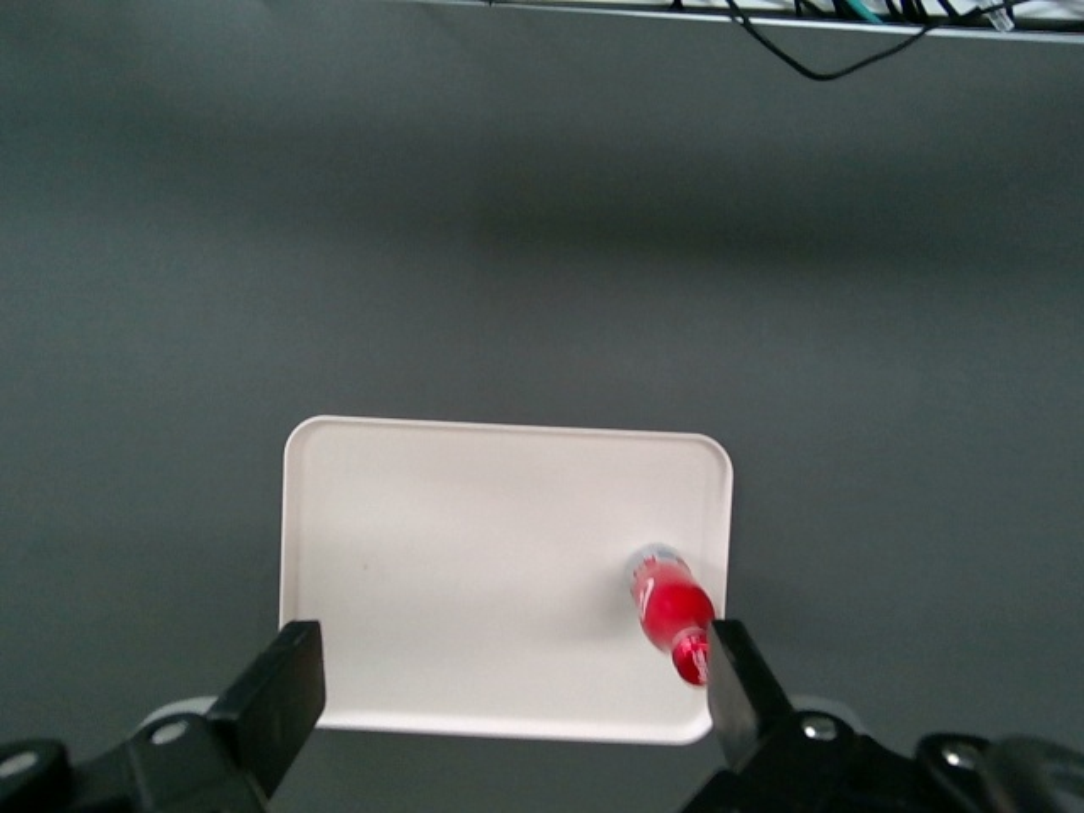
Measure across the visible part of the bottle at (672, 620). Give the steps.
Actual span ≈ 4.7 cm
Endpoints: (649, 638), (706, 596)
Apparent span = sqrt((706 - 649)^2 + (638 - 596)^2) = 71 px
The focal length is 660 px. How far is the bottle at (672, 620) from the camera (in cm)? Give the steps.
Distance from the camera = focal length * actual span / apparent span = 660 * 4.7 / 71 = 43.7 cm
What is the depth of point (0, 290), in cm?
53.8
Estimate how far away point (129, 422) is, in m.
0.542
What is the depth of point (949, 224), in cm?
54.3
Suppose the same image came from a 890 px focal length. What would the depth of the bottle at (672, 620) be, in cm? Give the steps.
Distance from the camera = focal length * actual span / apparent span = 890 * 4.7 / 71 = 58.9 cm
